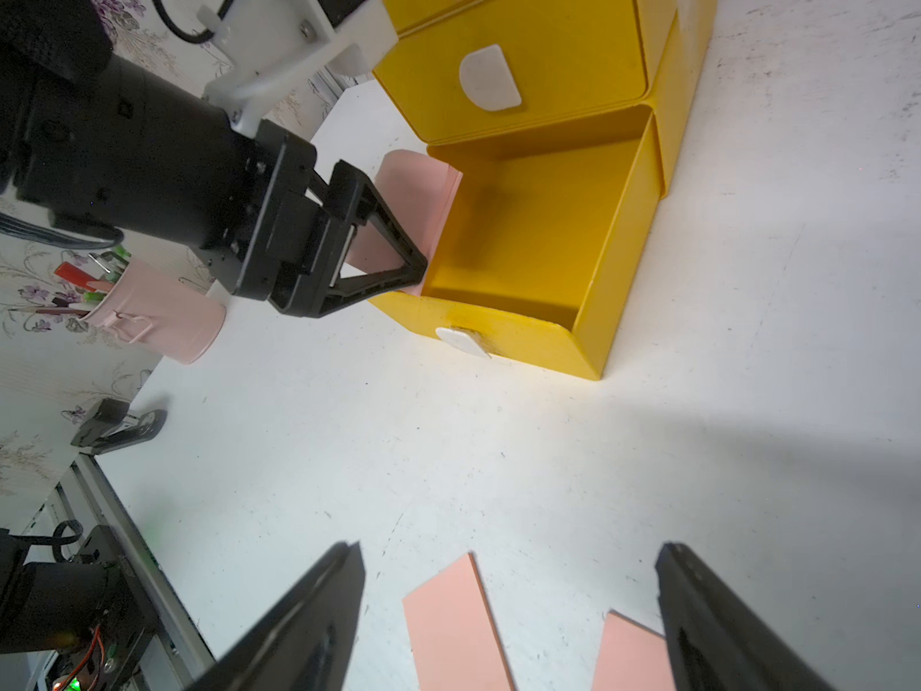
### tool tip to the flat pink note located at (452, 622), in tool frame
left: 0.027 m, then down: 0.140 m, then forward: 0.066 m

